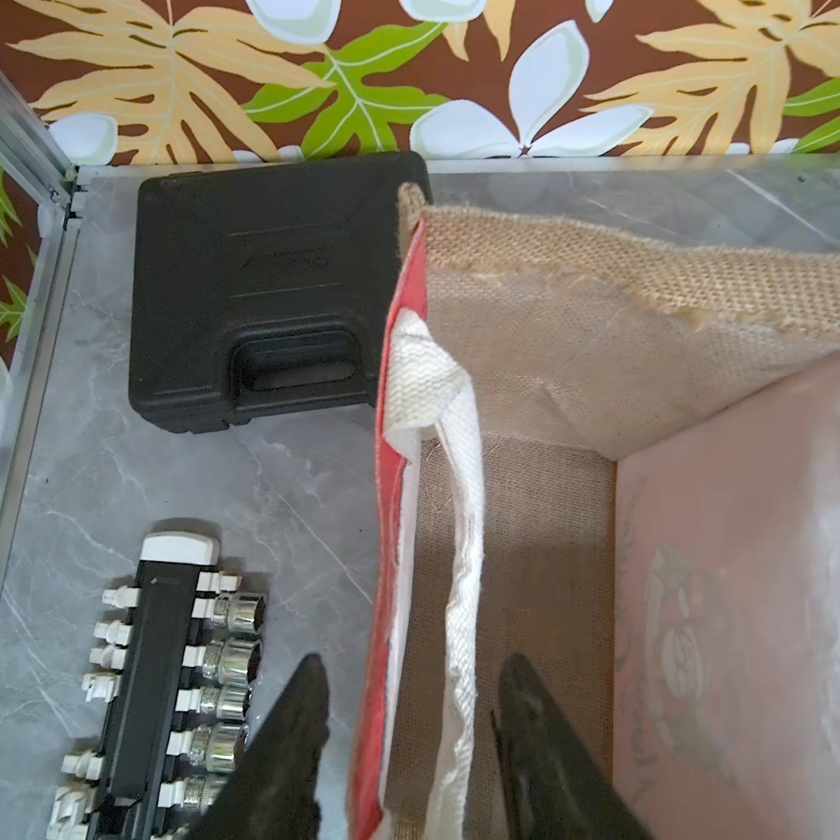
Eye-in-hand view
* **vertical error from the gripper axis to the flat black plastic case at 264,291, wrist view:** up by 0.9 centimeters
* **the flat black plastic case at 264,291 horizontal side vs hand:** left
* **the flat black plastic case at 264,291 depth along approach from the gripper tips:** 27.9 centimeters
